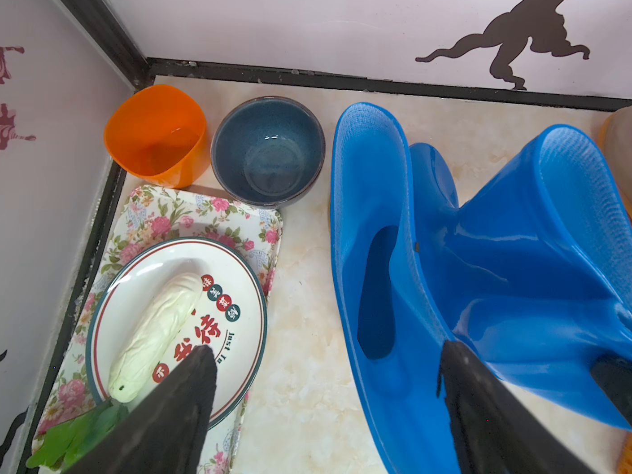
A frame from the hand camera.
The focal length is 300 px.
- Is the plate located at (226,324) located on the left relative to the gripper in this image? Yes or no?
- yes
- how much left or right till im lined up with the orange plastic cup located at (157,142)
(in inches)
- left by 9.0in
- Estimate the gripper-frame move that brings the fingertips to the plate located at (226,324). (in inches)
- left by 4.5in; down by 7.9in; forward by 7.5in
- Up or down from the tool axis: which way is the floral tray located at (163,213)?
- down
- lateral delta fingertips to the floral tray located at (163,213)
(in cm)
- left by 21.2cm
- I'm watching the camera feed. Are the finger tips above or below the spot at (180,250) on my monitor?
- below
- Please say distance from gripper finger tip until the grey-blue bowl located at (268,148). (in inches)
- approximately 13.8in
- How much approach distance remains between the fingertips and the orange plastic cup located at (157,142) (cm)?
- approximately 34.0cm
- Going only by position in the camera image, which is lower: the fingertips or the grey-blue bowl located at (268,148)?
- the fingertips
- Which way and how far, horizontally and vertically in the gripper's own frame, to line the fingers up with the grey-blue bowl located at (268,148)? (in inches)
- left by 3.0in; down by 1.9in
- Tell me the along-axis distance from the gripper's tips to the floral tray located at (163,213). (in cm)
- approximately 28.2cm
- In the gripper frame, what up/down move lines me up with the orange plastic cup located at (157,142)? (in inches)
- down by 1.6in
